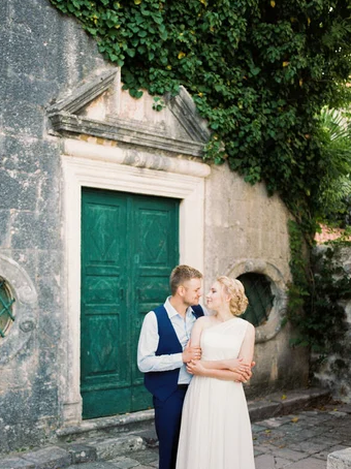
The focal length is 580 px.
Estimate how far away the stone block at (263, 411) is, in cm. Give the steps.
Edge pixels: (249, 410), (282, 406)
Actual span ≈ 38.8 cm
Apparent span = √((282 − 249)² + (410 − 406)²) = 33 px
Depth = focal length × actual span ÷ apparent span = 580 × 38.8 ÷ 33 = 681.9 cm
